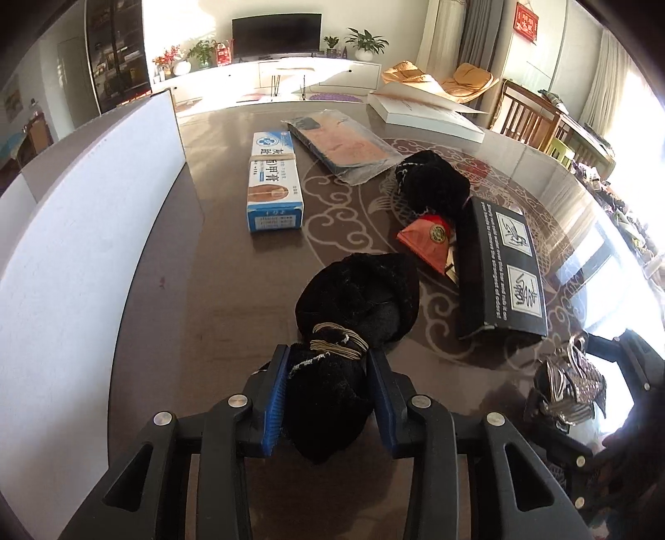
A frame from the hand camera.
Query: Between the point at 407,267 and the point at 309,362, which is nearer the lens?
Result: point at 309,362
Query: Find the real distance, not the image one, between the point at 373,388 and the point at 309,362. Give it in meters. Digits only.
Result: 0.029
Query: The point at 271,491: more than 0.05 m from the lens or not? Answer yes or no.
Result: yes
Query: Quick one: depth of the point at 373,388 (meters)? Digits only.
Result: 0.101
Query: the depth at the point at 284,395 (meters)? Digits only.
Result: 0.099
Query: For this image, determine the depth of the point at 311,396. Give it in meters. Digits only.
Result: 0.097
